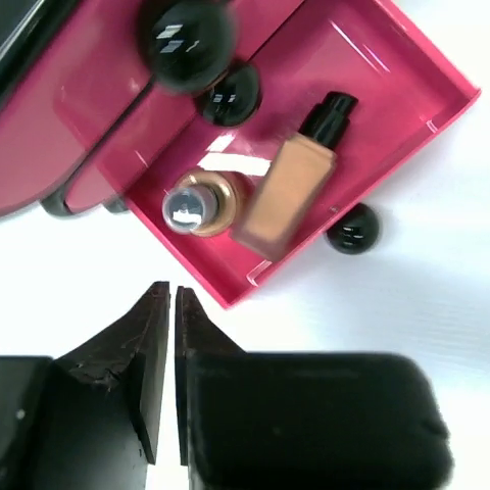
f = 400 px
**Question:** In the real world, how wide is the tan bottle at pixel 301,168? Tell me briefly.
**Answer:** Maybe 3.0 centimetres.

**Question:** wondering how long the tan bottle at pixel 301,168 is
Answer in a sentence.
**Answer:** It's about 9.7 centimetres long.

